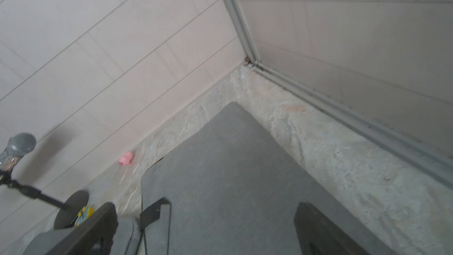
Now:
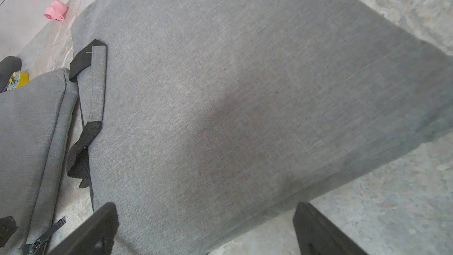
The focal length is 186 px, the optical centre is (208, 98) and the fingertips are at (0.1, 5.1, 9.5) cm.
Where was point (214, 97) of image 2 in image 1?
out of view
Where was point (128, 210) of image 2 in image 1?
out of view
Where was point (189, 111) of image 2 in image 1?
out of view
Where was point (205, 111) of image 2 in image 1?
out of view
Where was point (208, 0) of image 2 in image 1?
[246, 186]
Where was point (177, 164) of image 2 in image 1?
out of view
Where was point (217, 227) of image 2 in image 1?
out of view
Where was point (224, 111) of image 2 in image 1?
out of view
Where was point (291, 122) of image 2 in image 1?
out of view
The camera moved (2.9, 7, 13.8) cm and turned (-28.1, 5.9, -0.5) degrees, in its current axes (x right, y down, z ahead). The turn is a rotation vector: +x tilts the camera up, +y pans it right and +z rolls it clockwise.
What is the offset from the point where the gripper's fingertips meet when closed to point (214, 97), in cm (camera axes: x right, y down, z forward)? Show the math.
In image 1: out of view, so can't triangulate
Estimated depth ~ 17.6 cm
Right of the camera = (x - centre x) * depth / focal length = (214 - 208) * 17.6 / 186 = 0.6 cm
Down from the camera = (y - centre y) * depth / focal length = (97 - 98) * 17.6 / 186 = -0.1 cm
From the fingertips = (right, down, depth) - fingertips = (0.6, -0.1, 17.6) - (0.1, 5.1, 9.5) = (0.5, -5.2, 8.1) cm
Between the fingers? no
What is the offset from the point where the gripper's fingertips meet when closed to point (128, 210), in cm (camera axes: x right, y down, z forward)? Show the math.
In image 1: out of view, so can't triangulate
Estimated depth ~ 17.9 cm
Right of the camera ~ -7.7 cm
Down from the camera ~ 10.0 cm
From the fingertips = (right, down, depth) - fingertips = (-7.7, 10.0, 17.9) - (0.1, 5.1, 9.5) = (-7.8, 4.9, 8.4) cm
Between the fingers? no
